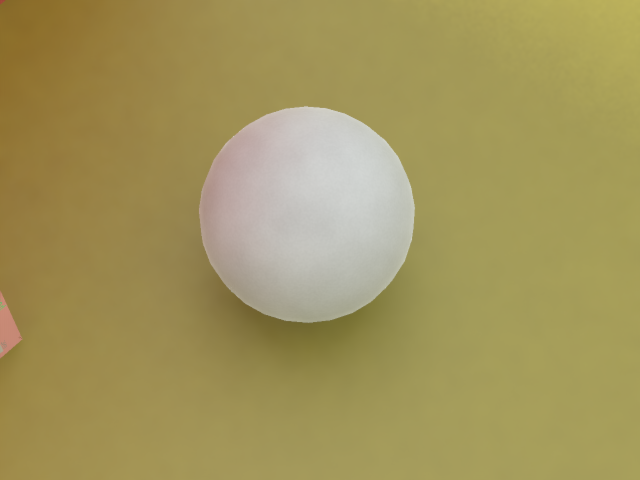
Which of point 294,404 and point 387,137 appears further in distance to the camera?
point 387,137

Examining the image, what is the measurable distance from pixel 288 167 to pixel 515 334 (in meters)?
0.10

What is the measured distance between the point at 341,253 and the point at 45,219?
0.12 m

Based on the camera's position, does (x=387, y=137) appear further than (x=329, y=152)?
Yes

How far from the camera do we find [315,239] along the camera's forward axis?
41.9 cm

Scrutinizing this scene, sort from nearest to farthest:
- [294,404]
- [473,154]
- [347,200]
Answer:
[347,200] → [294,404] → [473,154]

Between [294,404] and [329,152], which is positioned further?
[294,404]

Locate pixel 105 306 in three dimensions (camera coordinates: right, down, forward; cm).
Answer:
(-7.1, 2.2, 47.4)

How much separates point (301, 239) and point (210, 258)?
39 mm

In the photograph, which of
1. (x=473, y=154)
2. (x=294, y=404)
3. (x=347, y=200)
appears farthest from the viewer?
(x=473, y=154)

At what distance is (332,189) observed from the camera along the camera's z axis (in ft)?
1.38

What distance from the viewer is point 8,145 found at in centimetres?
50.2

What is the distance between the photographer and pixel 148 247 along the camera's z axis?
48.4cm

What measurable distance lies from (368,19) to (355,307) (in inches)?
5.28

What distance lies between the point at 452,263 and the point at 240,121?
92mm

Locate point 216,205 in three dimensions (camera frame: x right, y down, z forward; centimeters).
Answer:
(-3.1, -1.0, 43.1)

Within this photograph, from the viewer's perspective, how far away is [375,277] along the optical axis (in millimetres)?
433

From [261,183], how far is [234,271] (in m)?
0.03

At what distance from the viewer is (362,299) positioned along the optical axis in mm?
439

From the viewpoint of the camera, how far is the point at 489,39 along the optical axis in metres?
0.52

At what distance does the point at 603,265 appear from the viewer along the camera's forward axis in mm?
483

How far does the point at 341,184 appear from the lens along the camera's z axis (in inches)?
16.56

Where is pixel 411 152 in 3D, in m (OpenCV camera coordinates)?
(0.032, -0.031, 0.502)
